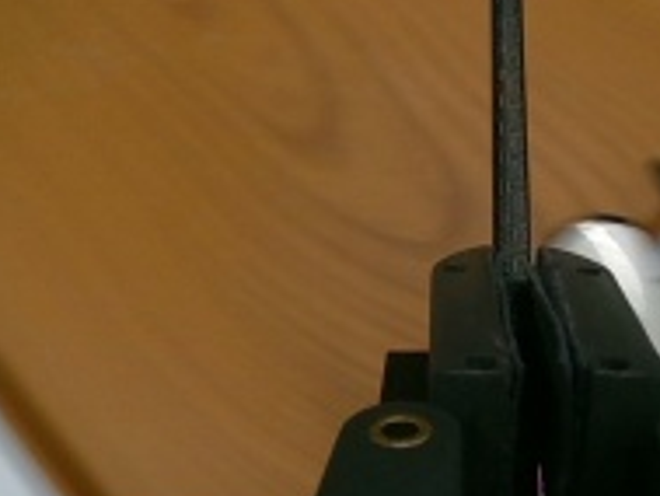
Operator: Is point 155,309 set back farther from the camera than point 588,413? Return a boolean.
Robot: true
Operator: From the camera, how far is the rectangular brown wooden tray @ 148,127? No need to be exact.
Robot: About 26 cm.
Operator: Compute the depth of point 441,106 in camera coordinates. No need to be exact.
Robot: 25 cm from the camera.
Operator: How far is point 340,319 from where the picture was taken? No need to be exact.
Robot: Approximately 22 cm.
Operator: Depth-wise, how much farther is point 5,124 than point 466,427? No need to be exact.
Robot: Approximately 19 cm.
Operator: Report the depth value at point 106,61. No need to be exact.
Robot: Point 106,61 sits about 27 cm away.
